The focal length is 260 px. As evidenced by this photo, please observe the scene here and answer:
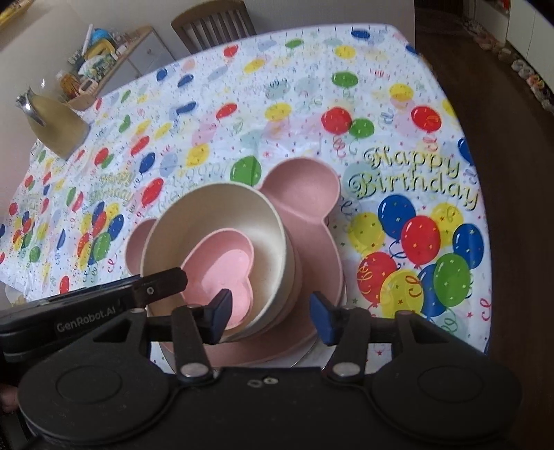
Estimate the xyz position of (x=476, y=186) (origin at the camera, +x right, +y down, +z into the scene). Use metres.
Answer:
(0.232, -0.056, 0.220)

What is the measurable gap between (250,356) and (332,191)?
15.9cm

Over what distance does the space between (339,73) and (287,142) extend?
0.171m

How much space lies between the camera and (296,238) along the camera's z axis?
0.230 metres

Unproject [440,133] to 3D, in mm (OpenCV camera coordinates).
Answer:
(213, -129, 255)

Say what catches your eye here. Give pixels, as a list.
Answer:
- yellowish jug (55, 127)

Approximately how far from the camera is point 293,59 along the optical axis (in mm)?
395

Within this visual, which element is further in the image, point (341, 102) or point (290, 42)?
point (290, 42)

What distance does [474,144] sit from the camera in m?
0.938

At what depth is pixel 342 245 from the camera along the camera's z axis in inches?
9.82

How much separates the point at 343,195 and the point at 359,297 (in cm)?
11.0

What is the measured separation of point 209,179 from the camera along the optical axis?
338 mm

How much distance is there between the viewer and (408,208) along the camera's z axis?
240 mm

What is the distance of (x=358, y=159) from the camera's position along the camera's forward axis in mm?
279

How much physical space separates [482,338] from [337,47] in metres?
0.502

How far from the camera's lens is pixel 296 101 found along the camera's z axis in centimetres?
34.6

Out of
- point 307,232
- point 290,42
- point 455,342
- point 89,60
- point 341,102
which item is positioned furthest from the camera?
point 89,60

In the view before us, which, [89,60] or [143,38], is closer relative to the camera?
[89,60]
